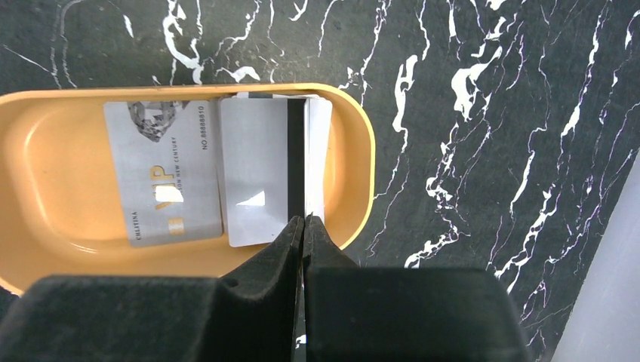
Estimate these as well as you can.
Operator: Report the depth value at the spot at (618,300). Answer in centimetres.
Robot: Around 36.7 centimetres.
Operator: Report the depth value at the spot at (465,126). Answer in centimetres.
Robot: Around 25.3 centimetres.
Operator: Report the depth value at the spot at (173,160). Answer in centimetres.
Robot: Around 18.7 centimetres.
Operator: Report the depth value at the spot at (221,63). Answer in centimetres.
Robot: Around 18.6 centimetres.
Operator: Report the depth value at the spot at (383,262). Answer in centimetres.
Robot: Around 26.9 centimetres.
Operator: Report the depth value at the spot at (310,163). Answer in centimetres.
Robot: Around 19.2 centimetres.
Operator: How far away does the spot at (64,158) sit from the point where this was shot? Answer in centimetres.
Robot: Approximately 17.0 centimetres.
